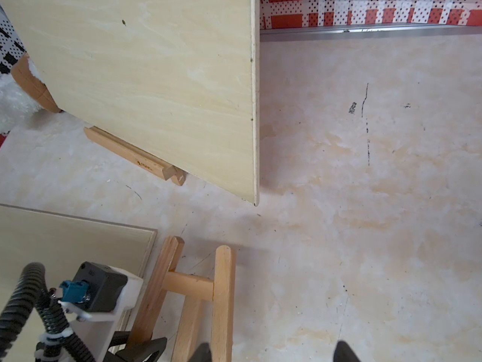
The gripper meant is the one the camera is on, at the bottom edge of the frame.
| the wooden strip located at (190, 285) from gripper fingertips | 0.23 m |
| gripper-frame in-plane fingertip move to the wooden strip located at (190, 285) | 0.10 m to the left and 0.12 m down |
